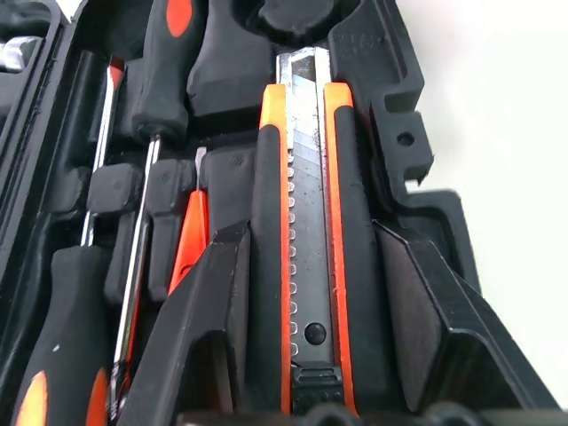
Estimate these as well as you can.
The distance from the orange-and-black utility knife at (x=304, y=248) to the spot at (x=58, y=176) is 4.0 inches.
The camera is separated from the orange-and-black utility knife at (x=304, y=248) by 3.6 inches.
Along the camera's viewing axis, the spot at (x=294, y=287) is 3.4 inches out.
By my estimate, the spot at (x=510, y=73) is 5.3 inches from the camera.
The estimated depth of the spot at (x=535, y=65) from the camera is 5.3 inches.
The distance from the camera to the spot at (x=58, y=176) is 5.2 inches.
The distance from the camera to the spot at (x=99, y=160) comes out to 5.3 inches.
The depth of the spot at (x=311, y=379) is 2.9 inches.
